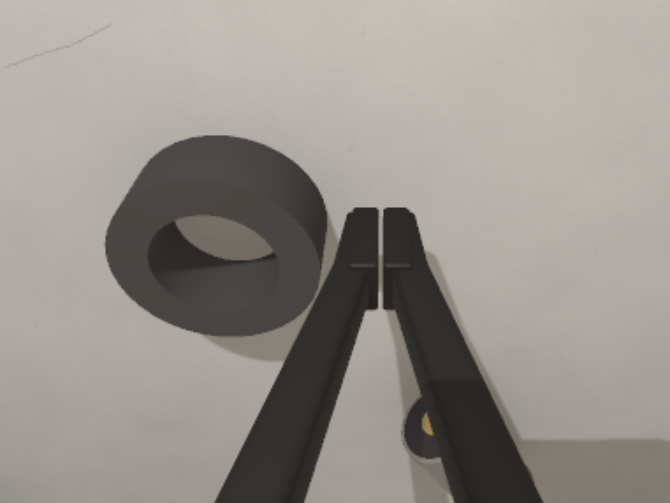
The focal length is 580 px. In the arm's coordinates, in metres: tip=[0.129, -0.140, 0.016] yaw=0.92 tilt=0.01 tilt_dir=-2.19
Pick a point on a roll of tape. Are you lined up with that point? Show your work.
Roll of tape: at (203, 277)
Where the gripper would land: (381, 188)
Gap right in the image ≈ -0.049 m
Gap up in the image ≈ -0.025 m
Image right, in the arm's axes = (cos(yaw), sin(yaw)) = (cos(0.92), sin(0.92)) = (0.606, 0.796)
Image up, in the arm's axes = (-sin(yaw), cos(yaw)) = (-0.796, 0.606)
Move = gap right × image right + gap up × image up = -0.049 × (0.606, 0.796) + (-0.025) × (-0.796, 0.606) = (-0.010, -0.054) m
Goal = tip + move = (0.129, -0.140) + (-0.010, -0.054) = (0.119, -0.194) m
Distance to move = √((-0.010)² + (-0.054)²) = 0.055 m
Lined up (within 0.02 m)? 0.055 ≥ 0.02, so no
